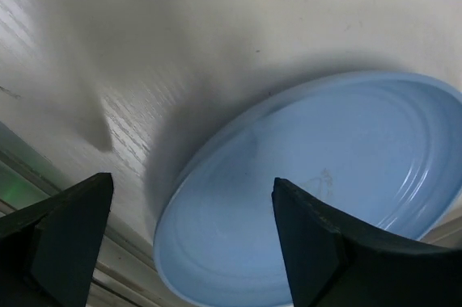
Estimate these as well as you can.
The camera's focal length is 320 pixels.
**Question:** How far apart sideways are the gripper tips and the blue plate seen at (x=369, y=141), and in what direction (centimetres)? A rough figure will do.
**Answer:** right 10 centimetres

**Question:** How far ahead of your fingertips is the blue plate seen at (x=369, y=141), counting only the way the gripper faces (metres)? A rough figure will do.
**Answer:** approximately 0.04 metres

